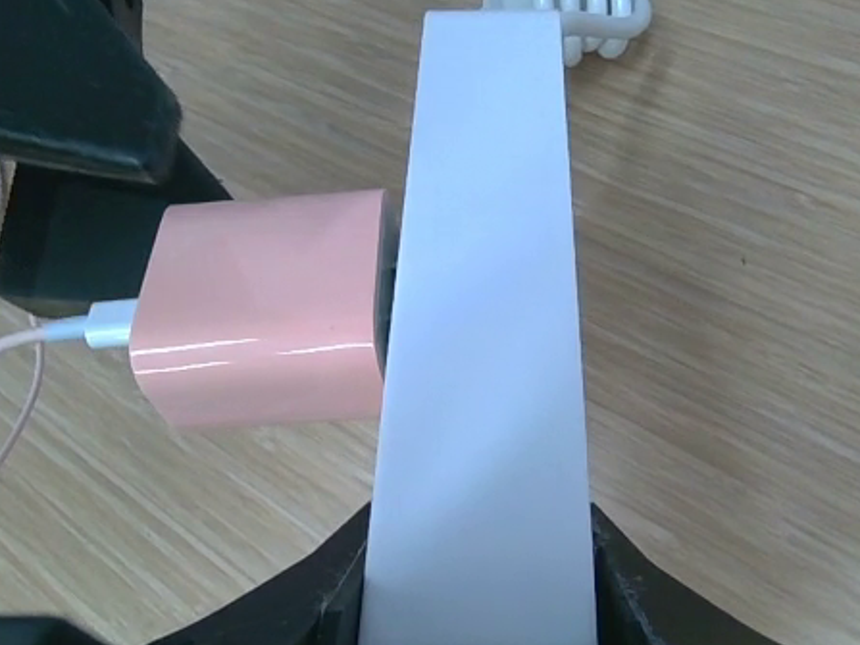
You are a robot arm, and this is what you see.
1. Let's figure out how wide the pink adapter plug is. In mm, please.
Just about 43 mm.
2. Depth to the pink adapter plug, please. In mm, please.
Roughly 127 mm.
